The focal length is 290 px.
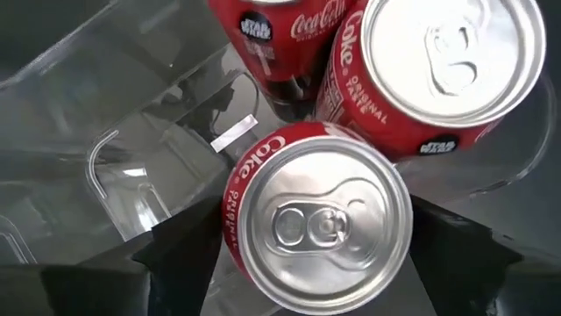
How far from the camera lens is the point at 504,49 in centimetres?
8.1

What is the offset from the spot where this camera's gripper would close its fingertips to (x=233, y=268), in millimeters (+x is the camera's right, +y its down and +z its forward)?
(-49, 65, 111)

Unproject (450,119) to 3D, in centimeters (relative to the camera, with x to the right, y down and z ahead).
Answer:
(4.7, -1.1, 7.9)

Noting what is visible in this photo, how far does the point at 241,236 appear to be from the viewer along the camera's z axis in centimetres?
8.1

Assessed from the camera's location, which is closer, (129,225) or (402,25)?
(402,25)

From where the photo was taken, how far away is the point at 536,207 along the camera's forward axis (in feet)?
0.685

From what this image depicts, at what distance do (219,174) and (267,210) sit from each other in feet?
0.488

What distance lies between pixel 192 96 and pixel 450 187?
0.690 ft

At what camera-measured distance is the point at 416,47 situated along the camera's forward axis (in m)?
0.082

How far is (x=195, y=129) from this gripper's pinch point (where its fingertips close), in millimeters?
148

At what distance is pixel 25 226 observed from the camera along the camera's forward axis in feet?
0.764

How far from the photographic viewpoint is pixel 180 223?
0.079 metres

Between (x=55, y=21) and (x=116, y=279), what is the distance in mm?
283

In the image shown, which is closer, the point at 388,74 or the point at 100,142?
the point at 388,74

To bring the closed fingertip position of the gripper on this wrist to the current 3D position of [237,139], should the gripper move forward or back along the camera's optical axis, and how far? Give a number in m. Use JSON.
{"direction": "forward", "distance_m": 0.114}

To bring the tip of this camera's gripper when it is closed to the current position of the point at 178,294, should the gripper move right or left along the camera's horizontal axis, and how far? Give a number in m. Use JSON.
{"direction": "left", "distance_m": 0.037}

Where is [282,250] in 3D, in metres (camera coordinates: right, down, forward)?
(0.000, 0.026, 0.082)

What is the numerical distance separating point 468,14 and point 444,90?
0.024m

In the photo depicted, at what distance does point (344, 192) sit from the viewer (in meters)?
0.081

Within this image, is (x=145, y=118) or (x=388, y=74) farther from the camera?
(x=145, y=118)

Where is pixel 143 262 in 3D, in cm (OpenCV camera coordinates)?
(-2.9, 2.1, 5.9)

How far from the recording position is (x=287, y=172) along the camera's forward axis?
0.081m

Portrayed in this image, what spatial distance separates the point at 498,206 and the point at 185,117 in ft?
0.813

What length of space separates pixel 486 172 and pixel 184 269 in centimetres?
22.5

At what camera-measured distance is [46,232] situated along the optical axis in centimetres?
23.1
